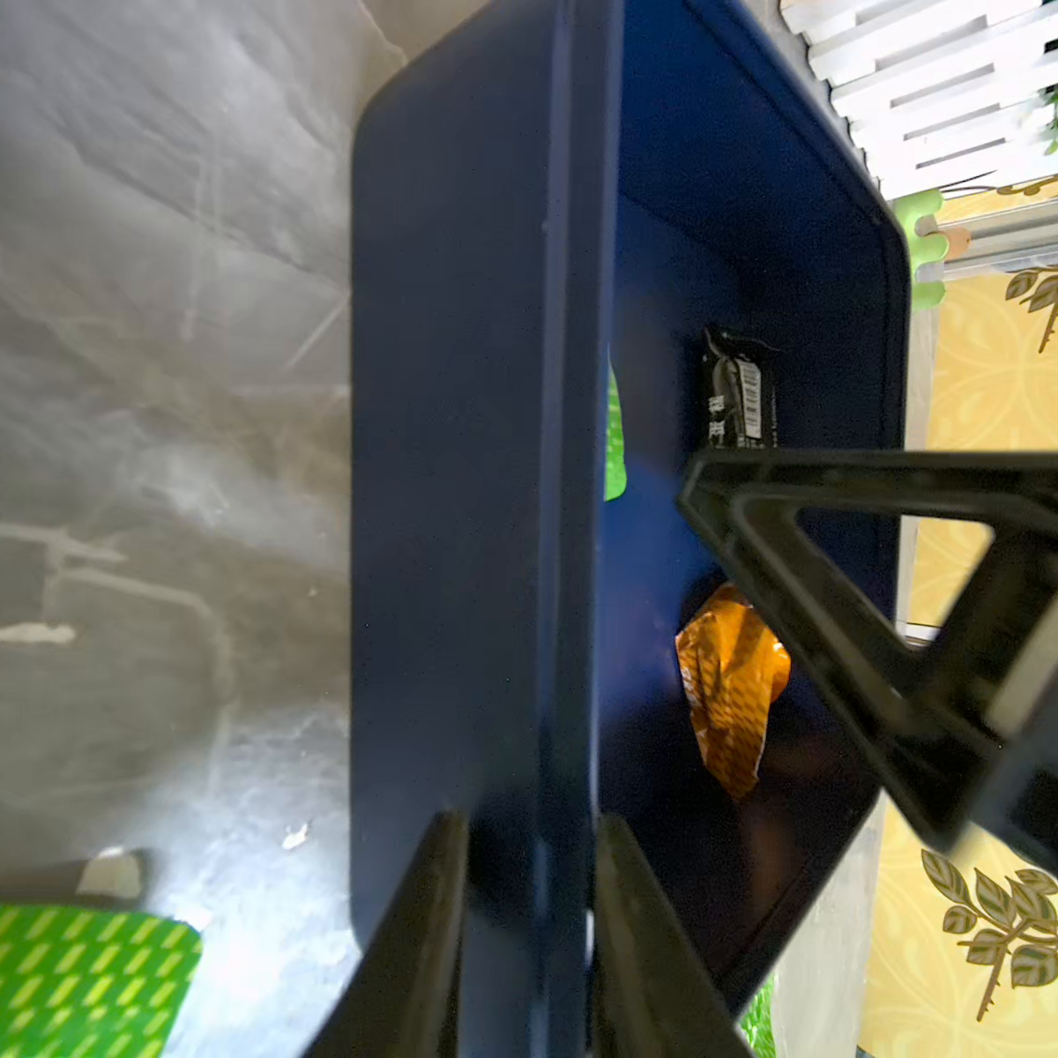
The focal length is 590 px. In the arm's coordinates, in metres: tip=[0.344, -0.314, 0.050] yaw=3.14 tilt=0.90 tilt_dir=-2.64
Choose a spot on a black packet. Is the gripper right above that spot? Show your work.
Black packet: pixel (738, 383)
Going straight down, the gripper lands at: (517, 847)
Offset right in the picture ≈ 0.148 m
Offset up in the picture ≈ 0.084 m
Picture right, in the arm's axes = (cos(yaw), sin(yaw)) = (cos(3.14), sin(3.14)) = (-1.000, 0.002)
Picture up, in the arm's axes = (-sin(yaw), cos(yaw)) = (-0.002, -1.000)
Move = offset right × picture right + offset up × picture up = 0.148 × (-1.000, 0.002) + 0.084 × (-0.002, -1.000) = (-0.148, -0.084) m
New position = tip + move = (0.344, -0.314) + (-0.148, -0.084) = (0.196, -0.398) m
Length of the move = √((-0.148)² + (-0.084)²) = 0.170 m
Lined up (within 0.02 m)? 0.170 ≥ 0.02, so no
